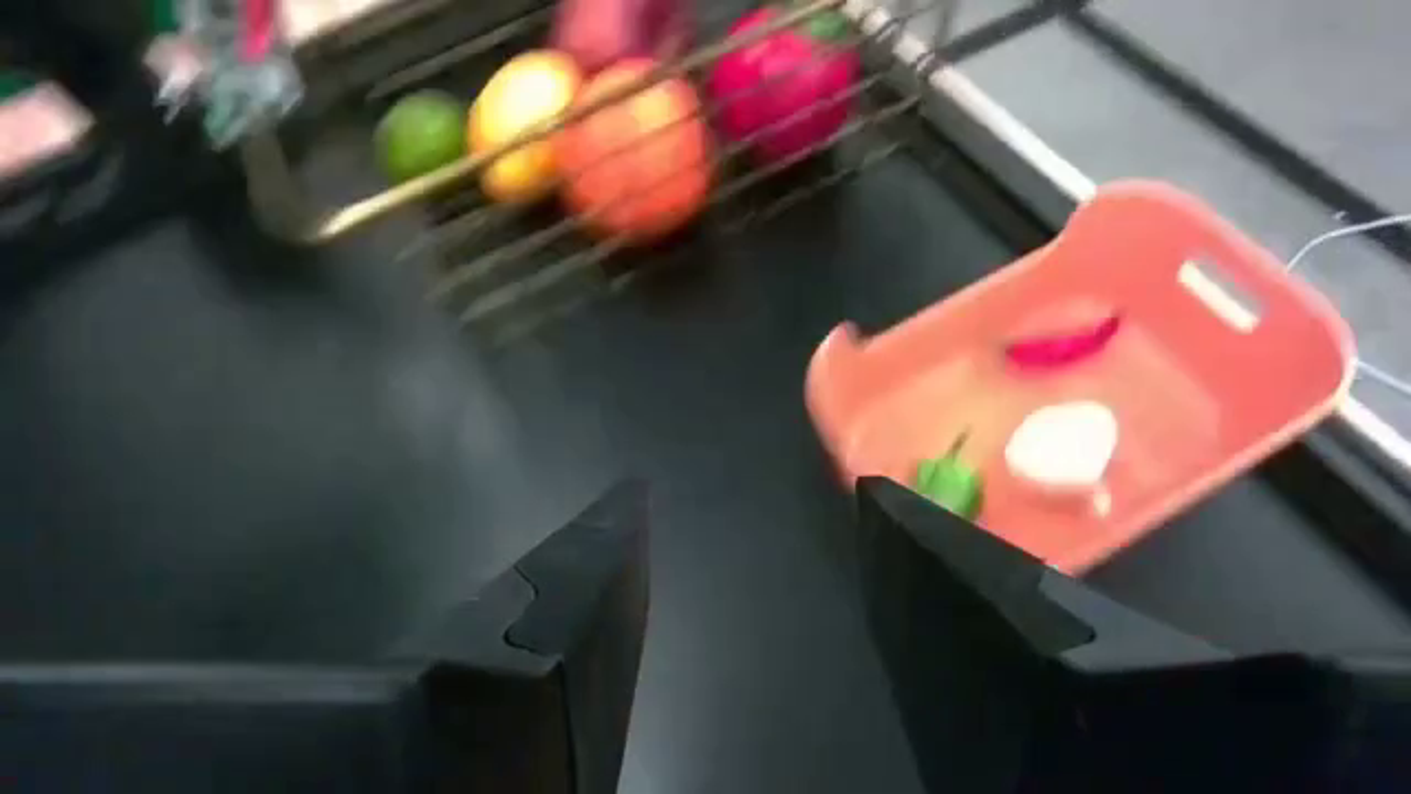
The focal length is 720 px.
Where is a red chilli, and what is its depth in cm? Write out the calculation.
Pixel: (1063, 342)
Edge pixels: (1009, 360), (1114, 334)
Size in the image = sqrt((1114 - 1009)^2 + (360 - 334)^2) = 108 px
Actual size: about 4.2 cm
Distance = focal length * actual size / size in the image = 720 * 4.2 / 108 = 28.0 cm
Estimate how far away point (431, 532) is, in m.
0.30
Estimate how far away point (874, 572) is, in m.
0.10
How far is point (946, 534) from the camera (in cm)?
8.3
